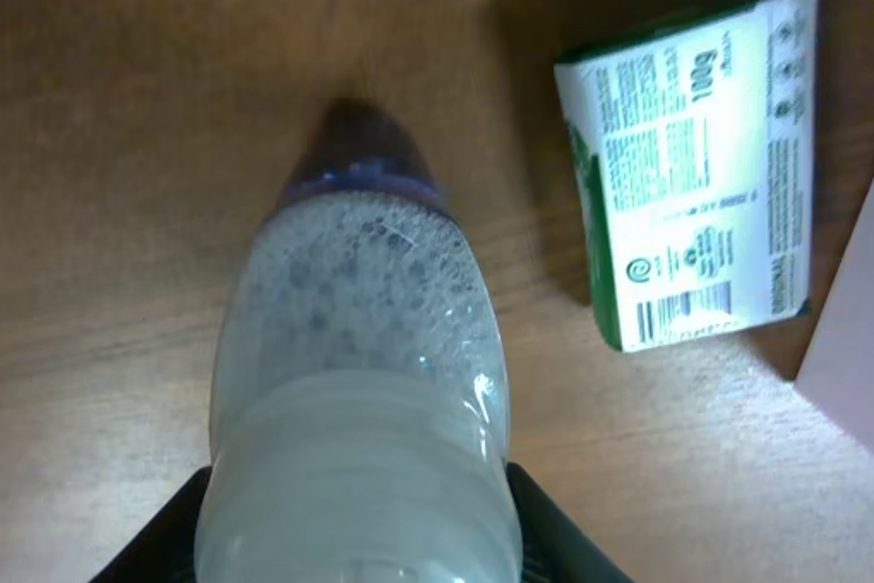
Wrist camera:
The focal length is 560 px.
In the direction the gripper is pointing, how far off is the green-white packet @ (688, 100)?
The green-white packet @ (688, 100): 70 millimetres.
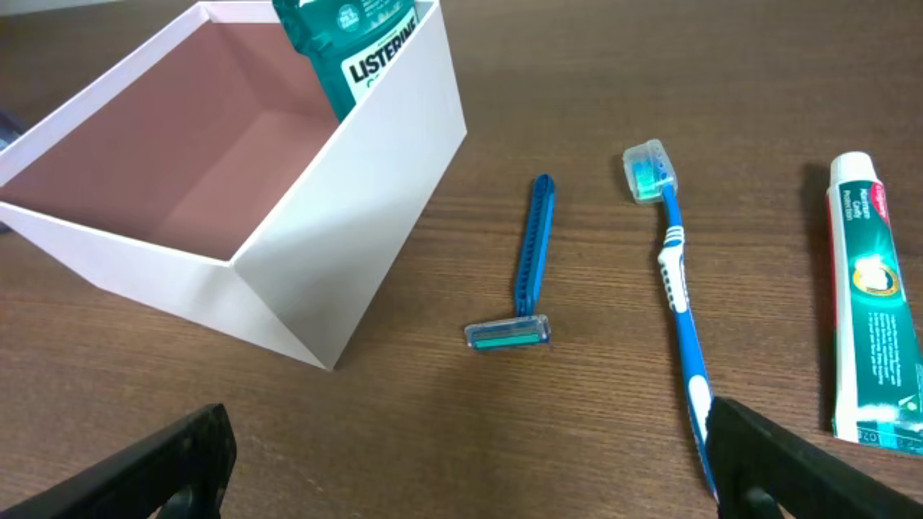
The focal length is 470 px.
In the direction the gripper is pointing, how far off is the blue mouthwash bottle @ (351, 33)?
The blue mouthwash bottle @ (351, 33): 177 millimetres.
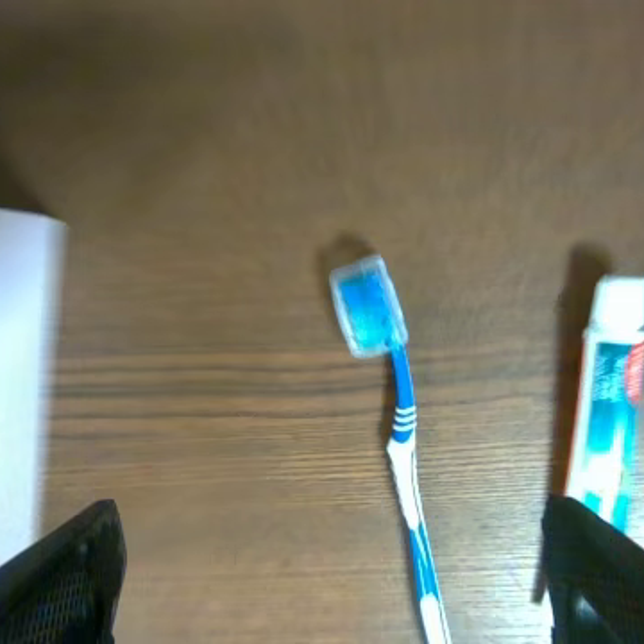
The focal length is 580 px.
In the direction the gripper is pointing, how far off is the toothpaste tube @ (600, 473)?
The toothpaste tube @ (600, 473): 105 millimetres.
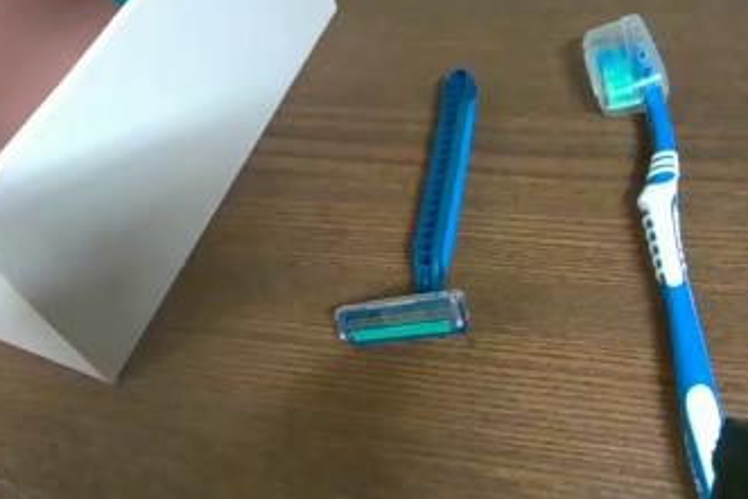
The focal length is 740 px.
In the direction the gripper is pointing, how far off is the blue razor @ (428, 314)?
The blue razor @ (428, 314): 111 millimetres.
